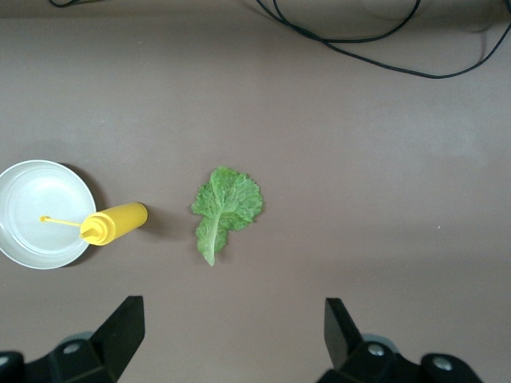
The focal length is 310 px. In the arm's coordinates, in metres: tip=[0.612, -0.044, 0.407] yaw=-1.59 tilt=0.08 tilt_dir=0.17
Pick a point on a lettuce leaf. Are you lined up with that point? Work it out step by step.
Lettuce leaf: pixel (229, 201)
Spot straight below the gripper: (252, 216)
Gap right in the image ≈ -0.041 m
Gap up in the image ≈ 0.029 m
Image right, in the arm's axes = (cos(yaw), sin(yaw)) = (cos(-1.59), sin(-1.59)) = (-0.019, -1.000)
Image up, in the arm's axes = (-sin(yaw), cos(yaw)) = (1.000, -0.019)
Move = gap right × image right + gap up × image up = -0.041 × (-0.019, -1.000) + 0.029 × (1.000, -0.019) = (0.030, 0.040) m
New position = tip + move = (0.612, -0.044) + (0.030, 0.040) = (0.642, -0.004) m
Distance to move = √(0.030² + 0.040²) = 0.050 m
Lined up (within 0.02 m)? 0.050 ≥ 0.02, so no
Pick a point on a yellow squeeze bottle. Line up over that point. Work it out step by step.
Yellow squeeze bottle: pixel (104, 227)
Spot straight below the gripper: (252, 216)
Gap right in the image ≈ -0.201 m
Gap up in the image ≈ 0.004 m
Image right, in the arm's axes = (cos(yaw), sin(yaw)) = (cos(-1.59), sin(-1.59)) = (-0.019, -1.000)
Image up, in the arm's axes = (-sin(yaw), cos(yaw)) = (1.000, -0.019)
Move = gap right × image right + gap up × image up = -0.201 × (-0.019, -1.000) + 0.004 × (1.000, -0.019) = (0.008, 0.201) m
New position = tip + move = (0.612, -0.044) + (0.008, 0.201) = (0.620, 0.157) m
Distance to move = √(0.008² + 0.201²) = 0.201 m
Lined up already (within 0.02 m)? 0.201 ≥ 0.02, so no
